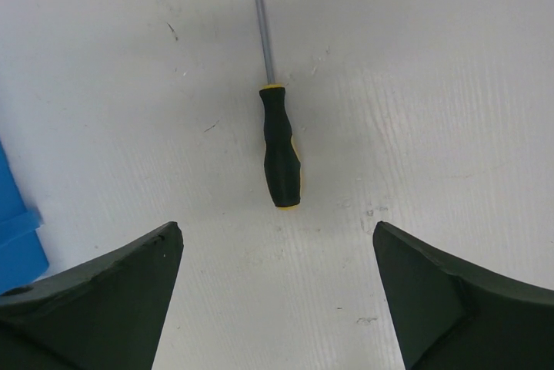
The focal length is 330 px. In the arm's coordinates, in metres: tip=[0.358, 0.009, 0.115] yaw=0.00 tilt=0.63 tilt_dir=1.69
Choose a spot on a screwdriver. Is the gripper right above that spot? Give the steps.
Screwdriver: at (282, 158)
Going straight down, the gripper lands at: (290, 186)
Gap right in the image ≈ -0.006 m
Gap up in the image ≈ 0.018 m
Image right, in the arm's axes = (cos(yaw), sin(yaw)) = (cos(0.00), sin(0.00)) = (1.000, 0.000)
Image up, in the arm's axes = (-sin(yaw), cos(yaw)) = (0.000, 1.000)
Move = gap right * image right + gap up * image up = -0.006 * (1.000, 0.000) + 0.018 * (0.000, 1.000) = (-0.006, 0.018) m
Goal = tip + move = (0.358, 0.009) + (-0.006, 0.018) = (0.352, 0.027) m
Distance to move = sqrt((-0.006)^2 + 0.018^2) = 0.019 m
Lined up (within 0.02 m)? 0.019 < 0.02, so yes
